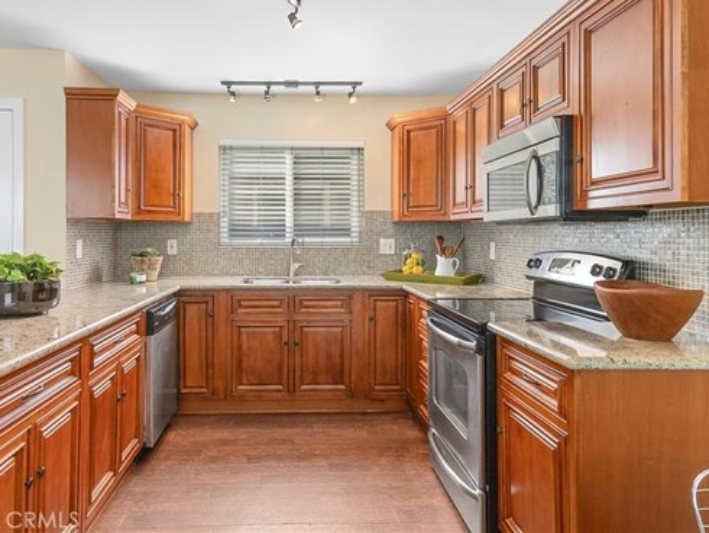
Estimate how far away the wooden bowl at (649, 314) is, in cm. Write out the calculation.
Endpoints: (593, 286), (702, 301)
Real size ≈ 35.6 cm
Size in pixels = √((702 - 593)² + (301 - 286)²) = 110 px
Focal length ≈ 450 px
Depth = focal length × real size / size in pixels = 450 × 35.6 / 110 = 145.6 cm
